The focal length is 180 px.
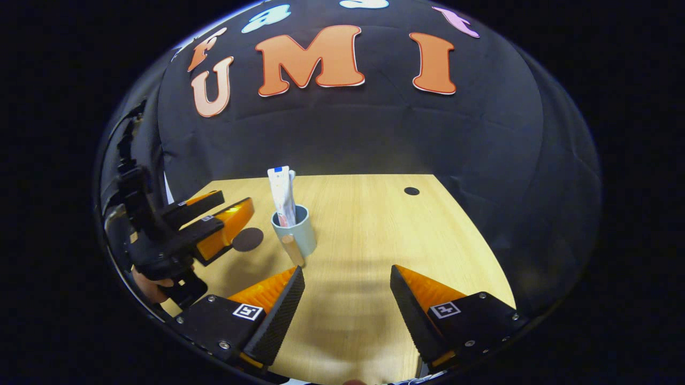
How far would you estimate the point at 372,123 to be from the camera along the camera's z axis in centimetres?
49.0

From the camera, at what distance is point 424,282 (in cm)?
10.2

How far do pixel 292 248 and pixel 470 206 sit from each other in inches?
27.65

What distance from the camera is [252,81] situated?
0.391m

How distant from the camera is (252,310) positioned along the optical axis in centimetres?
6.3

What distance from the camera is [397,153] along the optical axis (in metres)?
0.554

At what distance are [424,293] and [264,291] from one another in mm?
109

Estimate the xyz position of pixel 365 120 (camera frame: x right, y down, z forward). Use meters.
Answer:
(0.070, -0.272, 0.486)

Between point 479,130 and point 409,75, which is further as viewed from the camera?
point 479,130

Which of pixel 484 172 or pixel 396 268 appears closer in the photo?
pixel 396 268

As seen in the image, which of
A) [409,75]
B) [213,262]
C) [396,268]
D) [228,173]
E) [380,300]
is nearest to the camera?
[396,268]

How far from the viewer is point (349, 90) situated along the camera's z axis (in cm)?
41.7

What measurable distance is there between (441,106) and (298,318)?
0.693 meters

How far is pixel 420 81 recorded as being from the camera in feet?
1.171

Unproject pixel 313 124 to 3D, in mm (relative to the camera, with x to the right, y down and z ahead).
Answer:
(-99, -271, 510)

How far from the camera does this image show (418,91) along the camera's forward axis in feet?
1.264

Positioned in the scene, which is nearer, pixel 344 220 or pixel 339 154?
pixel 344 220

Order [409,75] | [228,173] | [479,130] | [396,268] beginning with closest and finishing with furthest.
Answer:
[396,268], [409,75], [479,130], [228,173]

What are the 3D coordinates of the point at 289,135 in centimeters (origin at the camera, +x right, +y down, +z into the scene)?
(-18.8, -24.5, 54.4)

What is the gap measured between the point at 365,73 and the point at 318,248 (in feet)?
1.795

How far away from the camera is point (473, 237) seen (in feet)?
1.049

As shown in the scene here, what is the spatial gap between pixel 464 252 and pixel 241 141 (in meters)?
0.828

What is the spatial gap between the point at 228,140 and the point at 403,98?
0.685 metres
